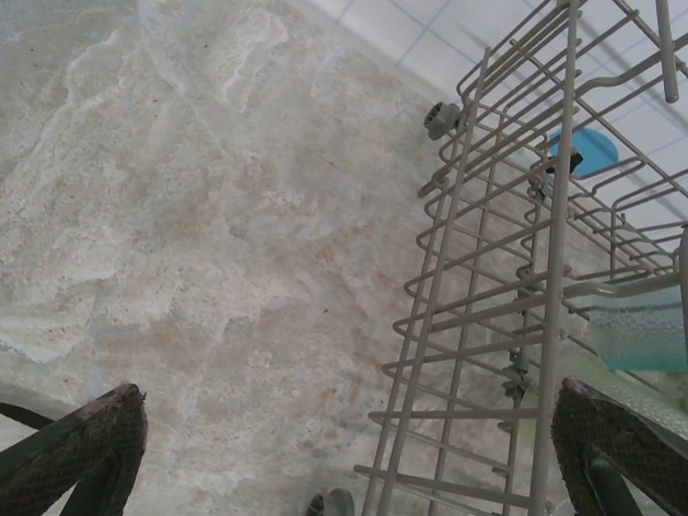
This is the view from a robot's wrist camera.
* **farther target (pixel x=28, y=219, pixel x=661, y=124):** pixel x=661, y=124
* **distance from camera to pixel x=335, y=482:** 26.2 cm
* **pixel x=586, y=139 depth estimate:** 47.7 cm
